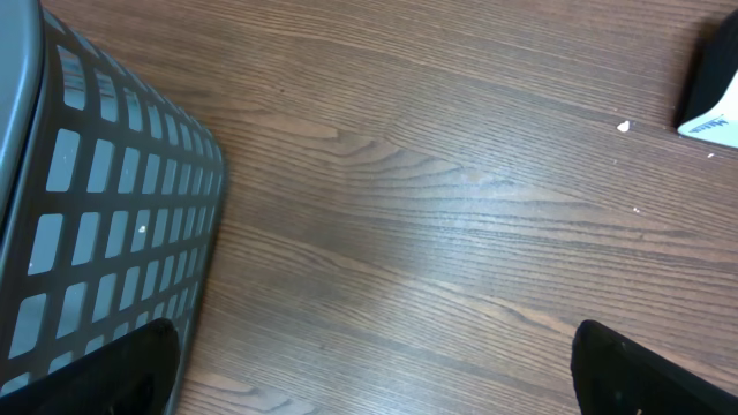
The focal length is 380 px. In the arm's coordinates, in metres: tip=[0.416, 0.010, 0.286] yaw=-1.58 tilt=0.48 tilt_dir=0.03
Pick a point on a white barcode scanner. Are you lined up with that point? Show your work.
White barcode scanner: at (708, 125)
Spot straight below the gripper: (375, 247)
Gap right in the image ≈ 0.304 m
Gap up in the image ≈ 0.119 m
Image right, in the arm's axes = (cos(yaw), sin(yaw)) = (cos(-1.58), sin(-1.58)) = (-0.009, -1.000)
Image up, in the arm's axes = (-sin(yaw), cos(yaw)) = (1.000, -0.009)
Move = gap right · image right + gap up · image up = 0.304 · (-0.009, -1.000) + 0.119 · (1.000, -0.009) = (0.116, -0.305) m
Goal = tip + move = (0.416, 0.010) + (0.116, -0.305) = (0.532, -0.295) m
Length of the move = √(0.116² + (-0.305)²) = 0.326 m
Lined up (within 0.02 m)? 0.326 ≥ 0.02, so no
